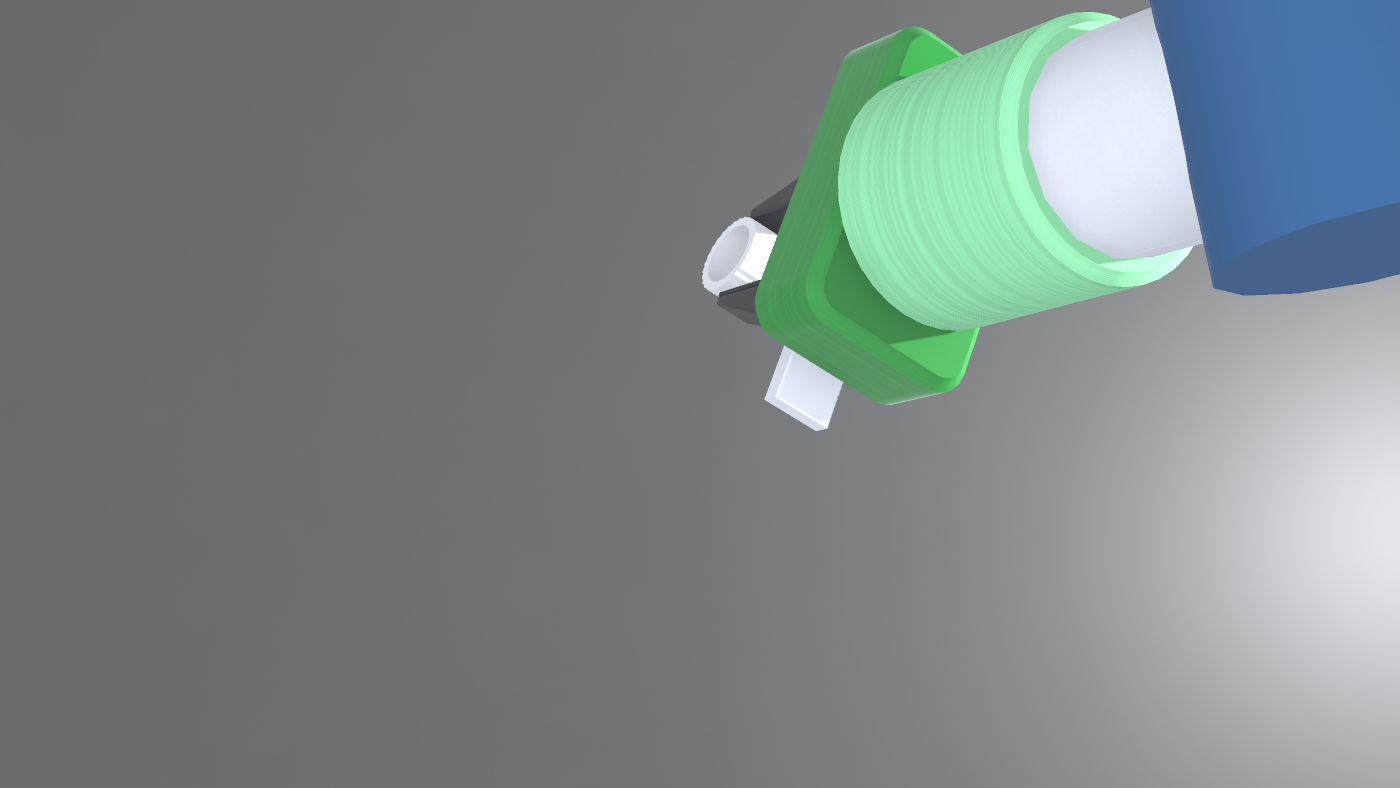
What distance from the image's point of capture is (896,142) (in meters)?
0.634

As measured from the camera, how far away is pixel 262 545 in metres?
1.070

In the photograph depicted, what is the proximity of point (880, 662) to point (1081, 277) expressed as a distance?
0.478m

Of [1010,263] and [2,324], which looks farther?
[2,324]

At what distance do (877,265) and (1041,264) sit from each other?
0.052 m

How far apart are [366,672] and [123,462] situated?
0.437ft

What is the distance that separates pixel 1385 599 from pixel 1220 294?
14.3 cm

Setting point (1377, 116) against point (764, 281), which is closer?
point (1377, 116)

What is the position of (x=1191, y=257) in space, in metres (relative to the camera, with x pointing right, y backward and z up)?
(0.208, -1.107, 0.058)

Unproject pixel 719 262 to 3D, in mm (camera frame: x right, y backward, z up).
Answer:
(6, -750, 38)

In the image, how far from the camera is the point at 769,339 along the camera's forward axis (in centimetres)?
109.4

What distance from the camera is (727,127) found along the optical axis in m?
1.114

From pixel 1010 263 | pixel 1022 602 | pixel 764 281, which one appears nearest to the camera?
pixel 1010 263

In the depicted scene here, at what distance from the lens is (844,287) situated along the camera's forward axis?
0.653 m

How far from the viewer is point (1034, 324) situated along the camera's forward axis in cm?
109.9

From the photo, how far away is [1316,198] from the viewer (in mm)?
521

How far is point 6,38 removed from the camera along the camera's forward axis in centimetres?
111.3

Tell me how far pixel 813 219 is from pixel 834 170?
0.014m

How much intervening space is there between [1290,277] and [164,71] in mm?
661

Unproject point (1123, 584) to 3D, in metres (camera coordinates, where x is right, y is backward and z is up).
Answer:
(0.174, -1.076, -0.078)

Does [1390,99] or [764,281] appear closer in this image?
[1390,99]

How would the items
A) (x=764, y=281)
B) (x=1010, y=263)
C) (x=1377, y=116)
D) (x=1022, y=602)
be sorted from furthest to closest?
(x=1022, y=602) → (x=764, y=281) → (x=1010, y=263) → (x=1377, y=116)

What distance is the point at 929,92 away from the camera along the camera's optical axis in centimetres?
63.2
